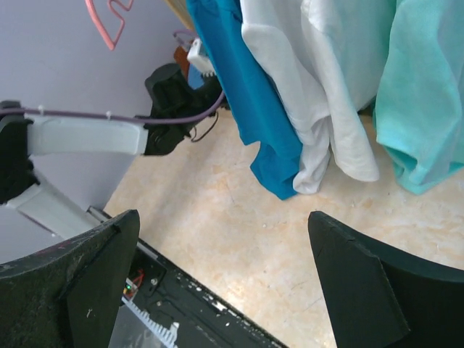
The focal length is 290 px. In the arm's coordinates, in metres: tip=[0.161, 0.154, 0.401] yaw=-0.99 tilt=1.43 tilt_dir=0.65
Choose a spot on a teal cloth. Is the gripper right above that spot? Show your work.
Teal cloth: pixel (417, 116)
Where the gripper would land: (344, 302)
Gap right in the image: about 0.124 m
Gap up in the image: about 0.104 m
Image right, in the arm's axes = (cos(yaw), sin(yaw)) = (cos(-0.99), sin(-0.99)) = (0.549, -0.836)
Image up, in the arm's axes = (-sin(yaw), cos(yaw)) = (0.836, 0.549)
Move = gap right * image right + gap up * image up = 0.124 * (0.549, -0.836) + 0.104 * (0.836, 0.549) = (0.155, -0.047) m
New position = tip + move = (0.161, 0.154) + (0.155, -0.047) = (0.316, 0.107) m
Distance to move = sqrt(0.155^2 + (-0.047)^2) = 0.162 m
Lined up (within 0.02 m)? 0.162 >= 0.02, so no
